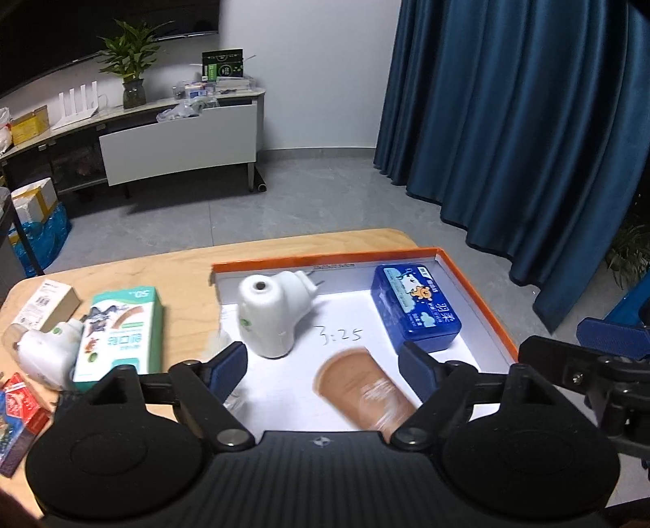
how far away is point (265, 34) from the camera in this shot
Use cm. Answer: 106.4 centimetres
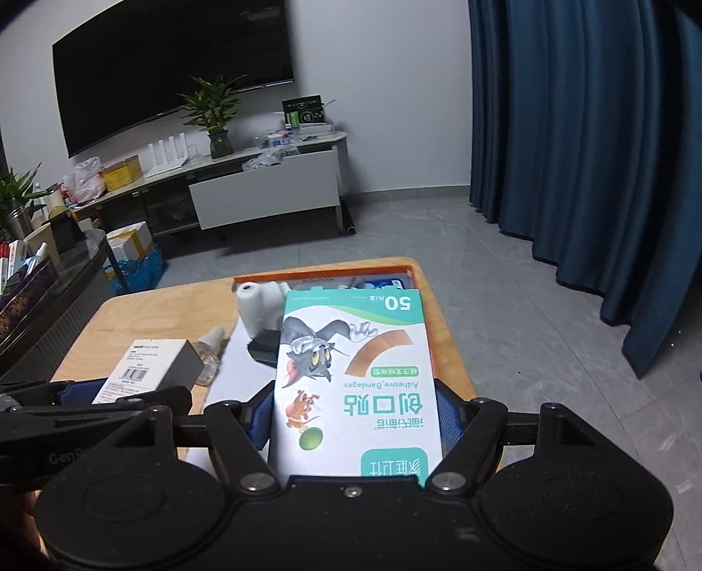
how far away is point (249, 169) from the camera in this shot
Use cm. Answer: 114.8 centimetres
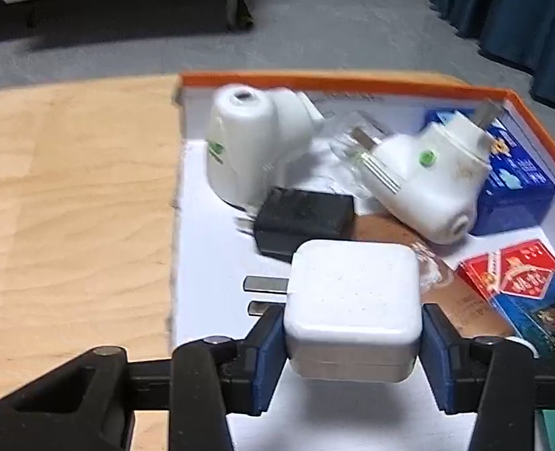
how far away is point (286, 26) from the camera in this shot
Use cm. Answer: 134.6 centimetres
